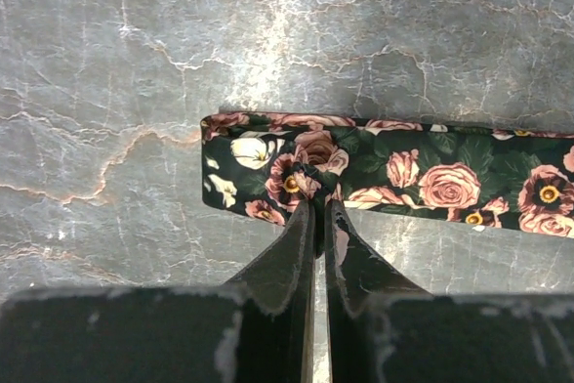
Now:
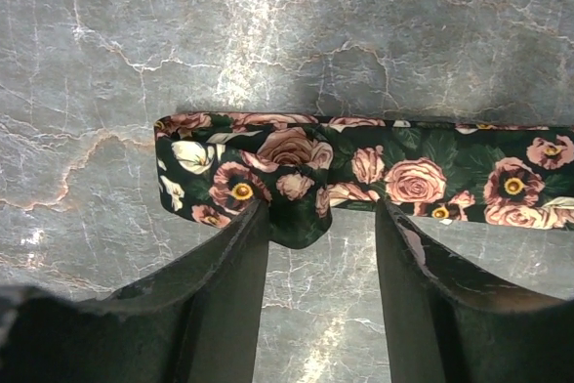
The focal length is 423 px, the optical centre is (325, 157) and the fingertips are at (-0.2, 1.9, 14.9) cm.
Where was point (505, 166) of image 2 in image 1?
[540, 174]
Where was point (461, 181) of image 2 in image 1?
[495, 187]
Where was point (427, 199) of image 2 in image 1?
[460, 205]
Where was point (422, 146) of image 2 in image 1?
[457, 150]
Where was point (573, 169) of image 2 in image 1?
out of view
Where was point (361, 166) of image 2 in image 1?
[396, 170]
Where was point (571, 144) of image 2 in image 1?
out of view
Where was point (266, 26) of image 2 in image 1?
[307, 28]
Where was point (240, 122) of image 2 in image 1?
[278, 122]
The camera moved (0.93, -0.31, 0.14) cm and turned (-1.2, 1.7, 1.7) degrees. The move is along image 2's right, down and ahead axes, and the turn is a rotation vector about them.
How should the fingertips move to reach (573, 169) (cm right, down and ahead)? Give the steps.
In image 1: out of view, so can't triangulate
Estimated depth: about 16.3 cm
Right of the camera = (x - centre x) * depth / focal length = (573 - 325) * 16.3 / 423 = 9.6 cm
Down from the camera = (y - centre y) * depth / focal length = (169 - 157) * 16.3 / 423 = 0.5 cm
From the fingertips = (right, down, depth) - fingertips = (9.6, 0.5, 16.3) - (-0.2, 1.9, 14.9) = (9.8, -1.4, 1.4) cm
Between the fingers? no
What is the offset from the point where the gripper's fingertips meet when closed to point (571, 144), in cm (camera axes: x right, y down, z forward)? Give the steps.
In image 1: out of view, so can't triangulate
Estimated depth: about 16.1 cm
Right of the camera = (x - centre x) * depth / focal length = (571 - 325) * 16.1 / 423 = 9.4 cm
Down from the camera = (y - centre y) * depth / focal length = (144 - 157) * 16.1 / 423 = -0.5 cm
From the fingertips = (right, down, depth) - fingertips = (9.4, -0.5, 16.1) - (-0.2, 1.9, 14.9) = (9.6, -2.4, 1.2) cm
Between the fingers? no
